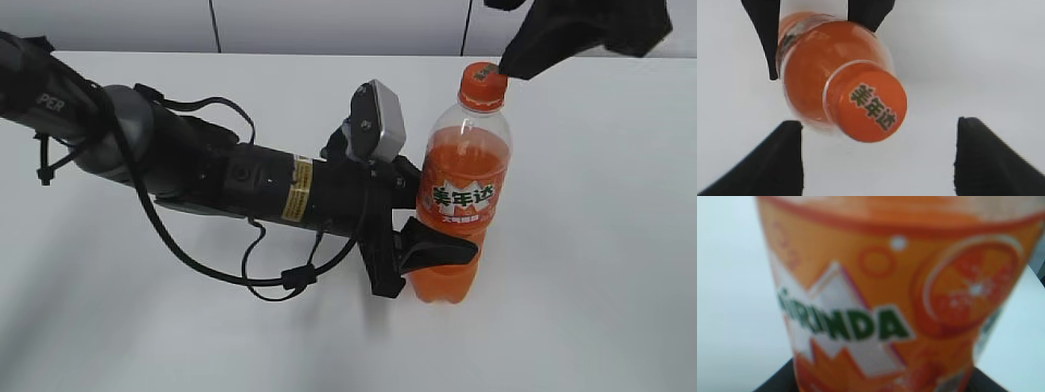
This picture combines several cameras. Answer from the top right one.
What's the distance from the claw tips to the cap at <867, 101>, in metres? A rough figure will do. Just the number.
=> 0.03
